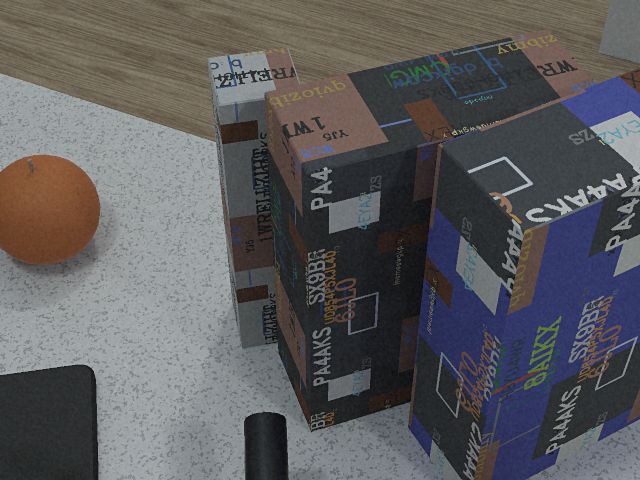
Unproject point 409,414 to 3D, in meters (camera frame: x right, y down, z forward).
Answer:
(0.052, 0.101, 0.588)

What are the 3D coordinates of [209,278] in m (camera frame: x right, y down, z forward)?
(-0.074, 0.026, 0.681)

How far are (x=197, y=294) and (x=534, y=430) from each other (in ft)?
0.81

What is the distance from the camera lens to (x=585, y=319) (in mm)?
478

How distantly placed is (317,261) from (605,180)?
14.3 centimetres

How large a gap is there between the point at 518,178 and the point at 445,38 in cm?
162.0

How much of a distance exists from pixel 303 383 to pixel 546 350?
0.16 m

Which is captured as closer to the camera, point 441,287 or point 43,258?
point 441,287

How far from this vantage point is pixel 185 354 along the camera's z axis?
63.7 cm

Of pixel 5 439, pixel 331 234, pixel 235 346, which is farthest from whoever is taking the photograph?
pixel 235 346

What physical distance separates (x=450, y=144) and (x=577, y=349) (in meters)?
0.13

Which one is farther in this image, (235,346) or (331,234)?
(235,346)

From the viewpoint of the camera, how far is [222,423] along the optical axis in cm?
60.1

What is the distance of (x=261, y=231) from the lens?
56.7cm

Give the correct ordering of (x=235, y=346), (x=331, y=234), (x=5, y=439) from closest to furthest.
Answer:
(x=331, y=234), (x=5, y=439), (x=235, y=346)

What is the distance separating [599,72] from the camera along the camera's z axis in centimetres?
191.4

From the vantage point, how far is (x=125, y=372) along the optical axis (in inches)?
24.70

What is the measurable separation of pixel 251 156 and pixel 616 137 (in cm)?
18.5

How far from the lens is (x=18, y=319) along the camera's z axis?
2.155 ft

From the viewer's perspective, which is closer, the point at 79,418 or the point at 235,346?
the point at 79,418

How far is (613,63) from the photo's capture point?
1934mm

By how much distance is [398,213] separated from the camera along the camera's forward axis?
487 mm

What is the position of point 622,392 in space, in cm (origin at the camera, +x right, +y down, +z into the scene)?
(16.7, 8.4, 56.1)
